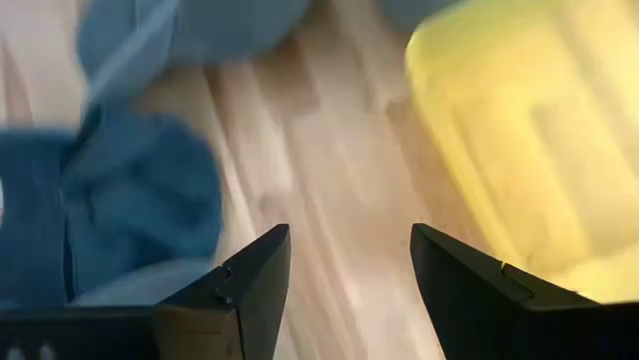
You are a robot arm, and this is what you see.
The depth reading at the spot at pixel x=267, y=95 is 275 millimeters.
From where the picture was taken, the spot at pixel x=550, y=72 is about 234 millimeters away.
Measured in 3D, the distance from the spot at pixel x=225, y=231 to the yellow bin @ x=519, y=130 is 241 millimeters.
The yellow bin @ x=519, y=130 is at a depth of 234 millimeters.
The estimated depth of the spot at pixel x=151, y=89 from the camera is 299 millimeters.
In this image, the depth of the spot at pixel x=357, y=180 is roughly 253 millimeters.
